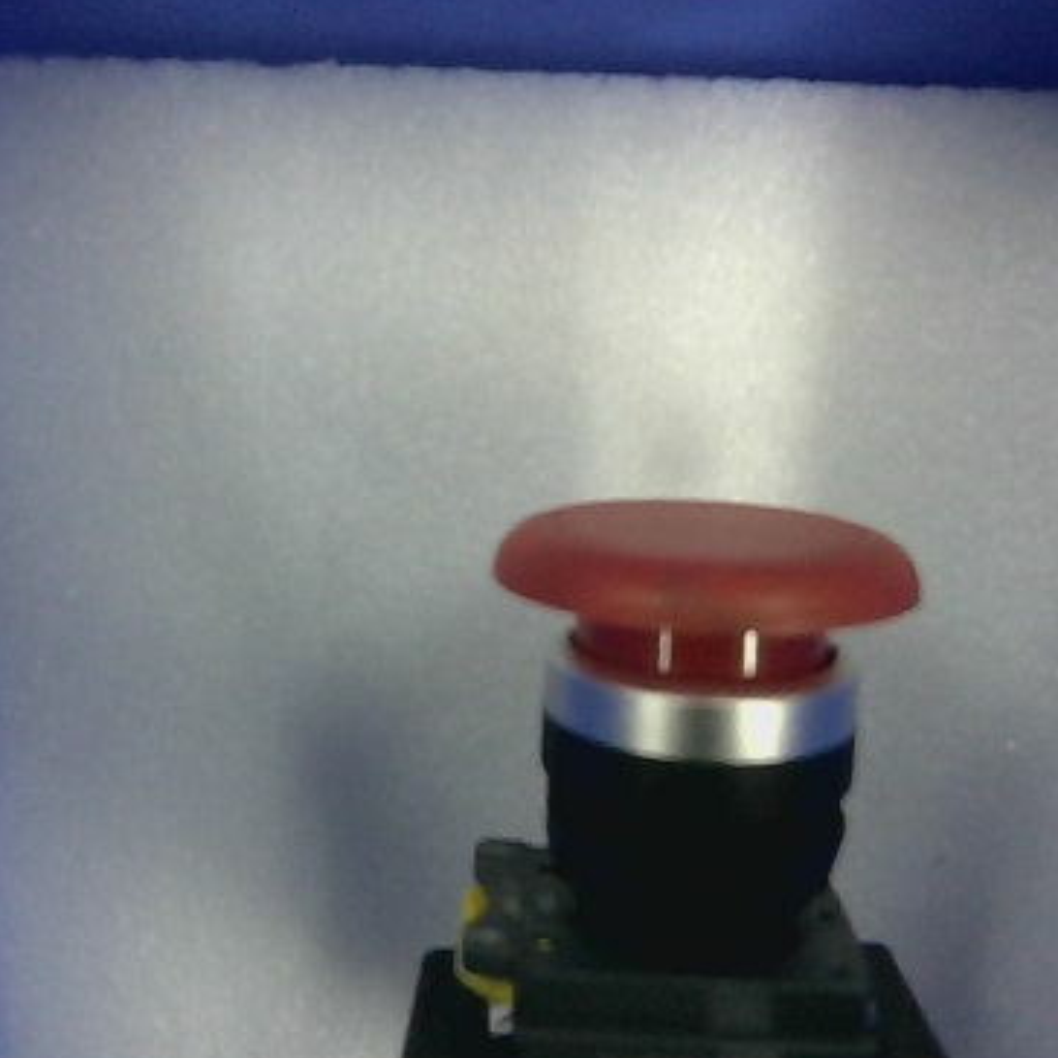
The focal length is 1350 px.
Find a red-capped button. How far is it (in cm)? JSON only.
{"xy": [713, 594], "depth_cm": 12.2}
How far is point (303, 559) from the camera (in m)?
0.15
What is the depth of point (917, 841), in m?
0.16
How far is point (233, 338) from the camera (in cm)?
15.0
